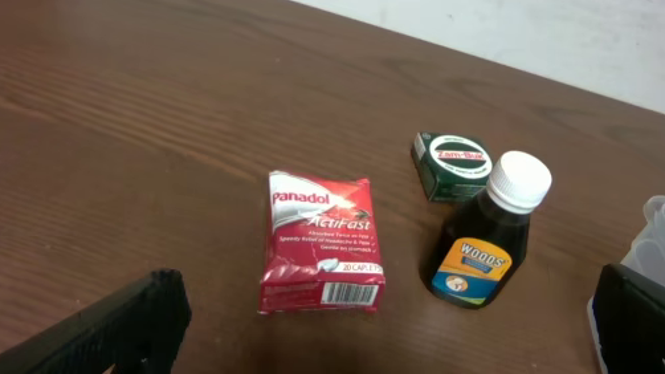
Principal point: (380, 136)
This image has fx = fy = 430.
Locate the red Panadol pack in 3D relative to the camera. Output x, y, z in inches, where the axes are x right, y forward, z up.
-1.3, 9.4, -3.0
